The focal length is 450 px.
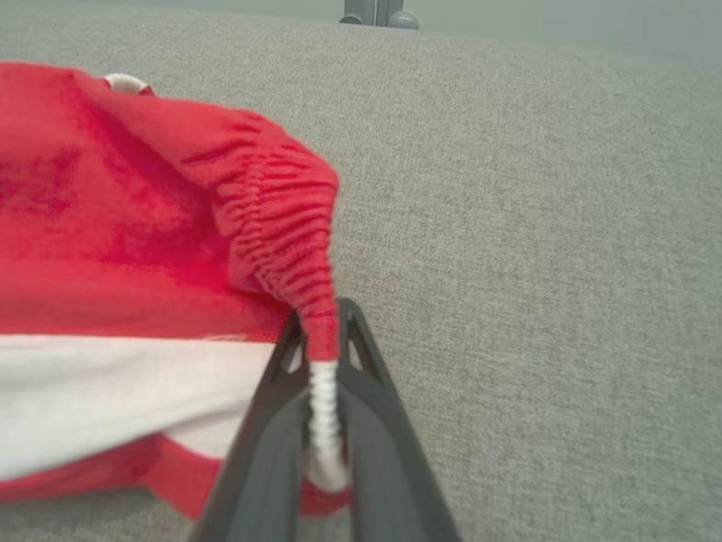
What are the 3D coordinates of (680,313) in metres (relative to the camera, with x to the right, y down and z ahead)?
(0.100, 0.014, 0.153)

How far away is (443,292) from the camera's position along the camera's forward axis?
0.149 m

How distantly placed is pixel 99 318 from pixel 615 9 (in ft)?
1.762

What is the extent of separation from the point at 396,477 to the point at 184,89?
8.22 inches

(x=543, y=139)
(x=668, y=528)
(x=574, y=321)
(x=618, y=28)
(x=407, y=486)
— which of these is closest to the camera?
(x=407, y=486)

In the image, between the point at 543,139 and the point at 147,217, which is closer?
the point at 147,217

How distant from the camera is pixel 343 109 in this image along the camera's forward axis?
20.8cm

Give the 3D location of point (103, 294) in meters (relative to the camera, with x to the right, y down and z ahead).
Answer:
(-0.072, 0.007, 0.119)

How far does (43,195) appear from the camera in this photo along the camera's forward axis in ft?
0.414

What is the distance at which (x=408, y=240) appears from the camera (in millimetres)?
161

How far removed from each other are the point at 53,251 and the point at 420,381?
0.375ft

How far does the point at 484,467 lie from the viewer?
0.391ft

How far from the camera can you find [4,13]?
0.888 feet

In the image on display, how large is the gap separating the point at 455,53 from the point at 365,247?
0.491 feet

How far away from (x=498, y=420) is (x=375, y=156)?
11.1 cm

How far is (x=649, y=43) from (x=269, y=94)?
444mm

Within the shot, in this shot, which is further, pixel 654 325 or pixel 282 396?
pixel 654 325

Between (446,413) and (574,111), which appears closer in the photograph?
(446,413)

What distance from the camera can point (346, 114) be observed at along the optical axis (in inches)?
8.07

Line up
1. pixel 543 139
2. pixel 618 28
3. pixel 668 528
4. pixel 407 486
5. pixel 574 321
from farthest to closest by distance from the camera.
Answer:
pixel 618 28
pixel 543 139
pixel 574 321
pixel 668 528
pixel 407 486

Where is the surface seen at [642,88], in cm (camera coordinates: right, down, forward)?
(13.7, -8.9, 23.7)

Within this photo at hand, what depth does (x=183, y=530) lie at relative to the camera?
4.16 inches

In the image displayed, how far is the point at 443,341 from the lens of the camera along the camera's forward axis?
139 millimetres
